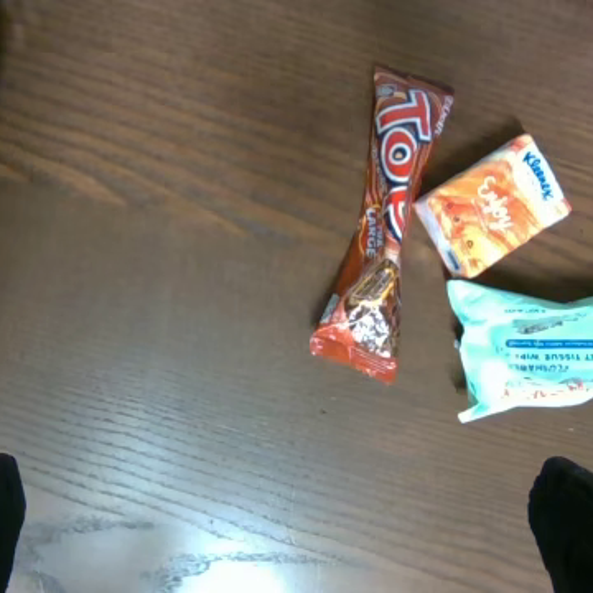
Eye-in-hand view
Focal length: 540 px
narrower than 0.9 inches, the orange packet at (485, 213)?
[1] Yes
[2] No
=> [2]
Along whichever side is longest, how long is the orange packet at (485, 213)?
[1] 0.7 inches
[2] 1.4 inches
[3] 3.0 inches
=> [3]
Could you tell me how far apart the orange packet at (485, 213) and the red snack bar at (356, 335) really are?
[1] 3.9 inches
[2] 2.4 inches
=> [1]
